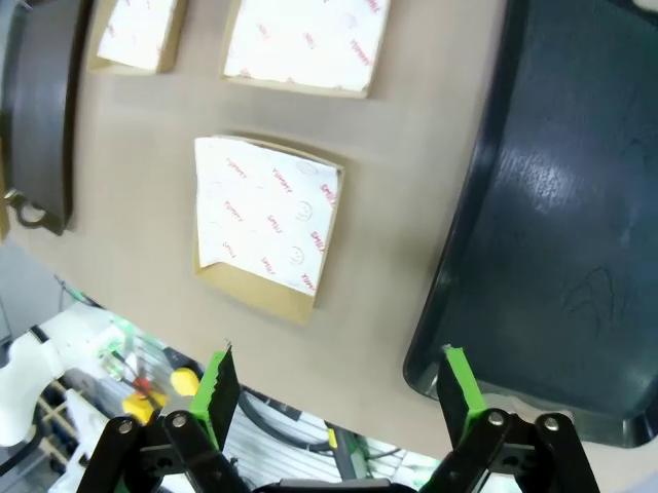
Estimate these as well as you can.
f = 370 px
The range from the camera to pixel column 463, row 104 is twenty-five centimetres.
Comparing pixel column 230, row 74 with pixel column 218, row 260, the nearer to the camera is pixel column 230, row 74.
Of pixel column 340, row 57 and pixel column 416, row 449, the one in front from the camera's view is pixel column 340, row 57.
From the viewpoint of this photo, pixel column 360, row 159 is twenty-nine centimetres away.
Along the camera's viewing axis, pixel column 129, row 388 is seventy centimetres out.
